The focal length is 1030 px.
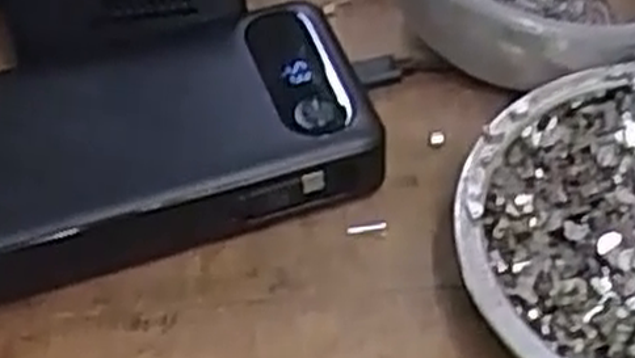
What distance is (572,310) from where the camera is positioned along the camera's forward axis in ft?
0.85

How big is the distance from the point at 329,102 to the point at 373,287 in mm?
56

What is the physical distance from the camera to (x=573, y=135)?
11.53 inches

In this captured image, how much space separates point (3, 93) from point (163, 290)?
0.255 feet

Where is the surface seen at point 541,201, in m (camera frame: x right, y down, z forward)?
(0.061, 0.006, 0.279)

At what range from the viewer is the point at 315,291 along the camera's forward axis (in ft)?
0.95

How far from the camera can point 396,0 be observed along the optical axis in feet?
1.20

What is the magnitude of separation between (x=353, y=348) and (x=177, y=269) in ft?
0.19

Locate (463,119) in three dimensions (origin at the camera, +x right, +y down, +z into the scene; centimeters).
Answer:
(4.7, -1.9, 33.0)

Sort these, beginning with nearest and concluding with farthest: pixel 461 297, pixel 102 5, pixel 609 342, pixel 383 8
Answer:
pixel 609 342 < pixel 461 297 < pixel 102 5 < pixel 383 8

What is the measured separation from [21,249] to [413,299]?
108 millimetres

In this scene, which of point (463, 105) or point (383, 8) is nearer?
point (463, 105)

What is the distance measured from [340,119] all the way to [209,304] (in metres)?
0.07

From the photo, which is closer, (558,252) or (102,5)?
(558,252)

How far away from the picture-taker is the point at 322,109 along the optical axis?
301 mm

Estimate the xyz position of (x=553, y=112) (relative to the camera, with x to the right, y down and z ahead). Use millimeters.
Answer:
(69, -20, 298)

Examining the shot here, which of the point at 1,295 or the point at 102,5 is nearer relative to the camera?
the point at 1,295

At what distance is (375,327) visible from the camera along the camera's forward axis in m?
0.28

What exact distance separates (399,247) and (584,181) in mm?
57

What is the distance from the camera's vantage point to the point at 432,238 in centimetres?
30.1

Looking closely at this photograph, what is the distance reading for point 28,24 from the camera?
32.5cm

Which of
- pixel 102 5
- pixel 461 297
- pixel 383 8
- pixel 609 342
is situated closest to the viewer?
pixel 609 342

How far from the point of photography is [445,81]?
0.34m
